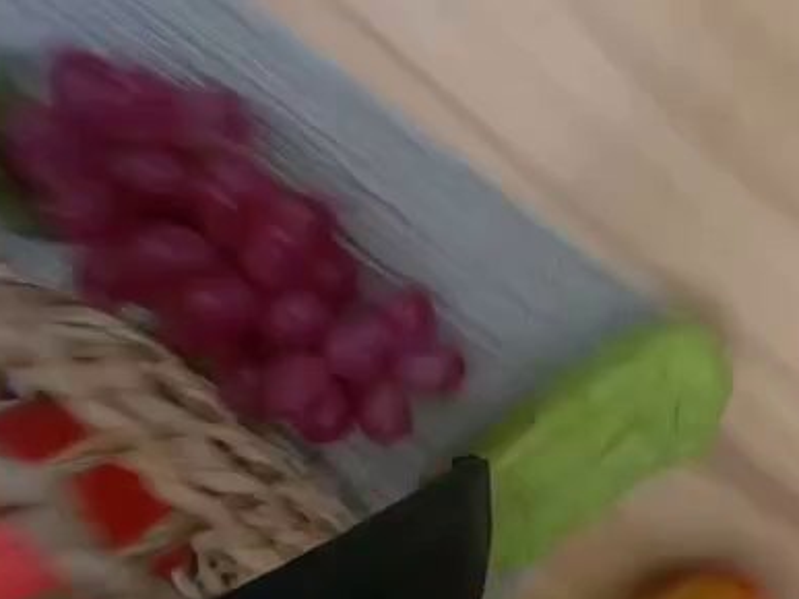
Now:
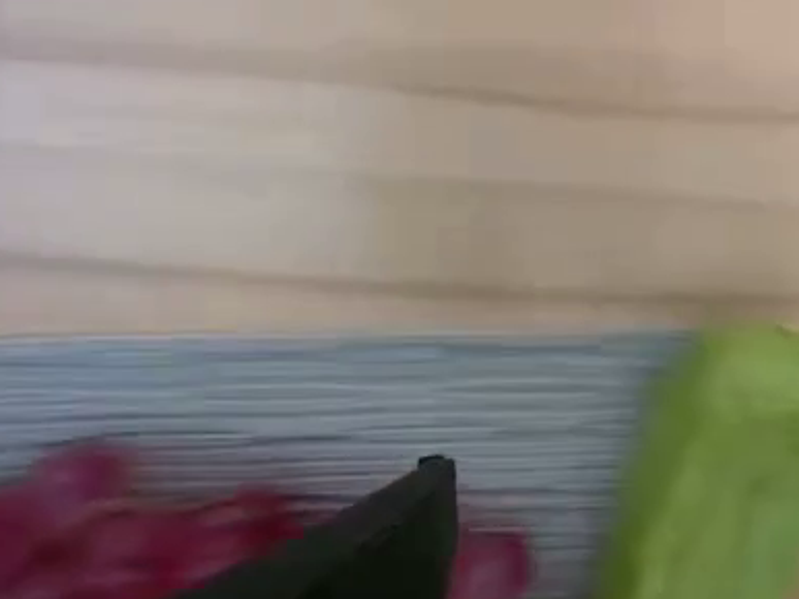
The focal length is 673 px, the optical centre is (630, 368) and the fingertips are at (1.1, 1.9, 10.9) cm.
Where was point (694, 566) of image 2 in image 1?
[567, 445]
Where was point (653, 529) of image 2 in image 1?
[558, 405]
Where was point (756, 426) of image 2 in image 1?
[662, 383]
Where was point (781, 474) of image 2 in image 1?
[656, 424]
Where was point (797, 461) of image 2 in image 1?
[670, 423]
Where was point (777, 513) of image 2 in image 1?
[637, 447]
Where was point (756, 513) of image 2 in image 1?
[625, 437]
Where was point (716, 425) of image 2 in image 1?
[639, 367]
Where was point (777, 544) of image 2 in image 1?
[622, 466]
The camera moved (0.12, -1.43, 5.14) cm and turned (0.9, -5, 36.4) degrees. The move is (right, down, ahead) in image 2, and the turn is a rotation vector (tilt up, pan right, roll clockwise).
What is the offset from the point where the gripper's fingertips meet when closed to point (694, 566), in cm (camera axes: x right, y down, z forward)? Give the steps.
In image 1: (567, 445)
Lens distortion: small
With the camera's turn undone = (567, 445) rotated by (-0.9, 5, -36.4) degrees = (683, 459)
Parallax in y = 459 − 566 = -107 px
Pixels from centre = 459 − 368 = 91 px
Depth = (focal length × move down − pixels from centre × move ahead) / parallax = (673 × (-1.43) − 91 × 5.14) / (-107) = (-962.39 − 467.74) / (-107) = -1430.13 / (-107) = 13.4 cm
Right of the camera = (x − centre x) × depth / focal length = (694 − 630) × 13.4 / 673 = 1.3 cm
Down from the camera = (y − centre y) × depth / focal length = (566 − 368) × 13.4 / 673 = 3.9 cm
Offset = (right, down, depth) − fingertips = (1.3, 3.9, 13.4) − (1.1, 1.9, 10.9) = (0.2, 2.0, 2.5) cm
If I closed now, would that point be between the fingertips? no
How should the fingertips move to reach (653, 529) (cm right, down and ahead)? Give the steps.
In image 1: (558, 405)
Lens distortion: small
With the camera's turn undone = (558, 405) rotated by (-0.9, 5, -36.4) degrees = (652, 432)
Parallax in y = 432 − 529 = -97 px
Pixels from centre = 432 − 368 = 64 px
Depth = (focal length × move down − pixels from centre × move ahead) / parallax = (673 × (-1.43) − 64 × 5.14) / (-97) = (-962.39 − 328.96) / (-97) = -1291.35 / (-97) = 13.3 cm
Right of the camera = (x − centre x) × depth / focal length = (653 − 630) × 13.3 / 673 = 0.5 cm
Down from the camera = (y − centre y) × depth / focal length = (529 − 368) × 13.3 / 673 = 3.2 cm
Offset = (right, down, depth) − fingertips = (0.5, 3.2, 13.3) − (1.1, 1.9, 10.9) = (-0.6, 1.3, 2.4) cm
If I closed now, would that point be between the fingertips? no
